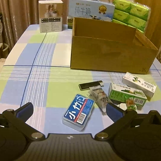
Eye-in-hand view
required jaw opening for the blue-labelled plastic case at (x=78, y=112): 5.3 centimetres
